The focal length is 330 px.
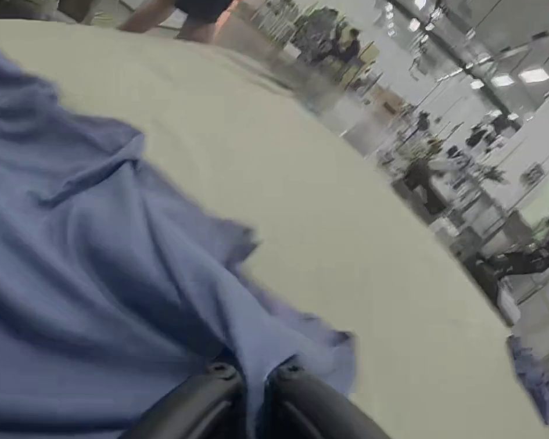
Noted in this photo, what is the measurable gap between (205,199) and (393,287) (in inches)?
12.38

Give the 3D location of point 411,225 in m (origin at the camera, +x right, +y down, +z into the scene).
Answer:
(0.356, 0.017, 0.812)

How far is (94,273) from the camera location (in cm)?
15.2

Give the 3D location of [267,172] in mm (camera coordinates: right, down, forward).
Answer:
(-9, -65, 450)

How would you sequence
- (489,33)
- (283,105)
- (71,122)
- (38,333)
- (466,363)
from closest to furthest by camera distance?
(38,333), (71,122), (466,363), (283,105), (489,33)

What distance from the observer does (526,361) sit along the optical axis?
0.704 meters

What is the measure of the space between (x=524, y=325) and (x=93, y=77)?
3871 mm

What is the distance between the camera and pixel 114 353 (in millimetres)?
139

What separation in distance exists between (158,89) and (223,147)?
0.127 metres

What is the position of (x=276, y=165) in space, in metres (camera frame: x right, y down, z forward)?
(0.003, -0.081, 0.485)

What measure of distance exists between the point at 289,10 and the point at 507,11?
479.8 cm

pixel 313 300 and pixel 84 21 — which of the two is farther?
pixel 84 21

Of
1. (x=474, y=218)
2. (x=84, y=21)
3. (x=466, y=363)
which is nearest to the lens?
(x=466, y=363)

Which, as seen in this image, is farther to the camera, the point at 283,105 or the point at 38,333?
the point at 283,105

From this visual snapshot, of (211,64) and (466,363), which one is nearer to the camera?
(466,363)

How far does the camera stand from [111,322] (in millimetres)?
143

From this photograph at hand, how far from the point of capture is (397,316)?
415mm

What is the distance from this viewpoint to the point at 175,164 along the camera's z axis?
1.049ft

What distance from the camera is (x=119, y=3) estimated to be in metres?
2.054

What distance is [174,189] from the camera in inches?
10.50

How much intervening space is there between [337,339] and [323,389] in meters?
0.201

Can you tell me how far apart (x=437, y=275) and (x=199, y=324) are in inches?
26.42

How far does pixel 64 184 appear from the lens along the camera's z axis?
174mm
